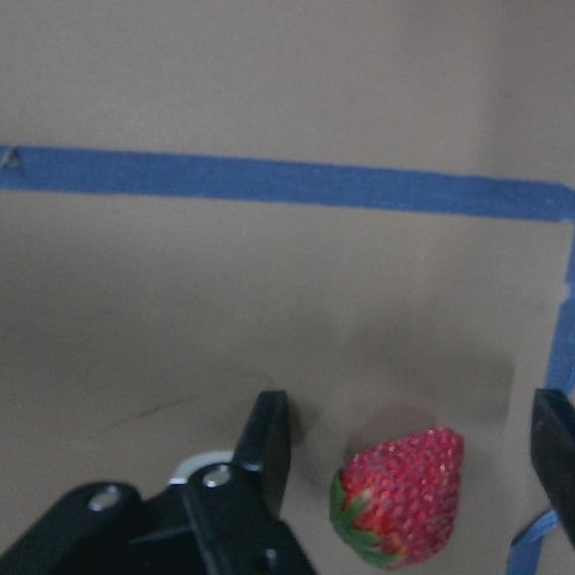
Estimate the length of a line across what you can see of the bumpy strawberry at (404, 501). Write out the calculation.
Actual size ≈ 3.3 cm
Edges: (332, 524), (460, 484)
Apparent size = √((460 - 332)² + (524 - 484)²) = 134 px
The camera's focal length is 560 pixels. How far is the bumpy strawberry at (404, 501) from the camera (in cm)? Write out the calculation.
Depth = focal length · actual size / apparent size = 560 · 3.3 / 134 = 13.8 cm
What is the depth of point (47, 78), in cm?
12.0
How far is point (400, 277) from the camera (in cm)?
14.1
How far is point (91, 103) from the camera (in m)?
0.123
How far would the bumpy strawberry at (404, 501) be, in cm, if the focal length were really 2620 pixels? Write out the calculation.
Depth = focal length · actual size / apparent size = 2620 · 3.3 / 134 = 64.5 cm
